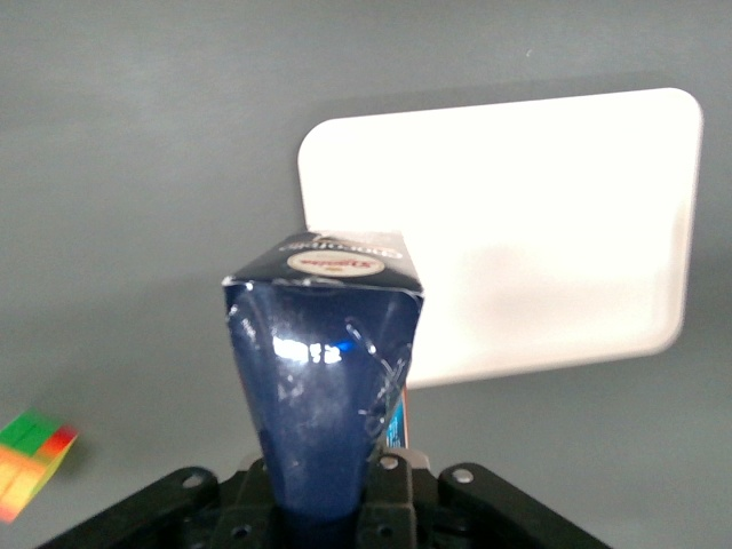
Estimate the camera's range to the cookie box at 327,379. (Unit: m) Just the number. 0.084
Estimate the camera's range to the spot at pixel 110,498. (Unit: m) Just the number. 0.363
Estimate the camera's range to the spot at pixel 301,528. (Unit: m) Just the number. 0.092
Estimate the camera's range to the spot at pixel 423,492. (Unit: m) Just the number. 0.111
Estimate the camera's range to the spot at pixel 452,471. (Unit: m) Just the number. 0.110
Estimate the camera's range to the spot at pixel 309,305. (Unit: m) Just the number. 0.083
